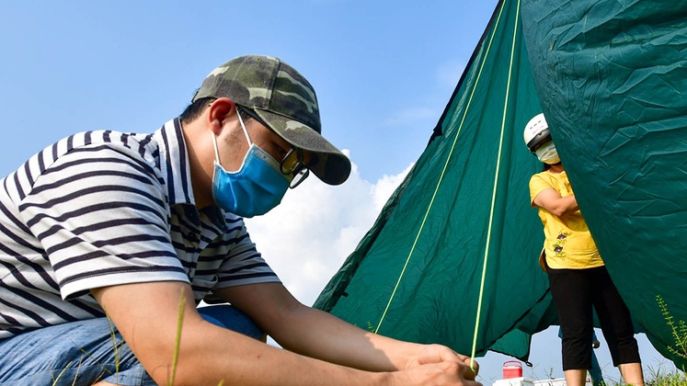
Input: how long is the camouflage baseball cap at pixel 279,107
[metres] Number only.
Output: 0.27
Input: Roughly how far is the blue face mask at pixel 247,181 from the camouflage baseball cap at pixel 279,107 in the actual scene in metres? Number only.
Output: 0.13
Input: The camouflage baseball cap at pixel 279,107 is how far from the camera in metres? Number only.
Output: 1.30
